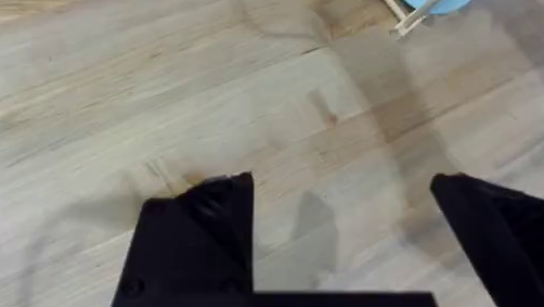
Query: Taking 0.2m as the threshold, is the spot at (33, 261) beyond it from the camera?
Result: Yes
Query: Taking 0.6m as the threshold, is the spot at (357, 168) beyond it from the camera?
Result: No
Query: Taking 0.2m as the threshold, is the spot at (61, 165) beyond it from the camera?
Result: Yes
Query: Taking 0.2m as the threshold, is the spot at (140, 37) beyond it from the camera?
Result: Yes
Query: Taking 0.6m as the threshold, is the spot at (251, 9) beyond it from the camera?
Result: No
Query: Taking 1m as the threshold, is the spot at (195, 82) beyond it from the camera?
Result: No
